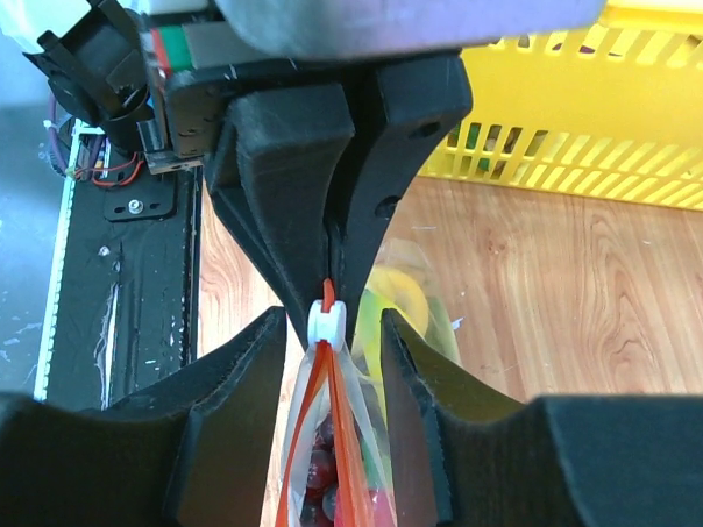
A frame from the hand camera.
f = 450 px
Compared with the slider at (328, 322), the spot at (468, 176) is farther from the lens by 27.3 cm.
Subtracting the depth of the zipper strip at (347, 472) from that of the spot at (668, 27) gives 6.8 cm.
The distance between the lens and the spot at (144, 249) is 42.8 cm.
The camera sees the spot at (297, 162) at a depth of 8.9 cm.
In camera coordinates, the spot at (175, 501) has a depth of 6.2 cm.
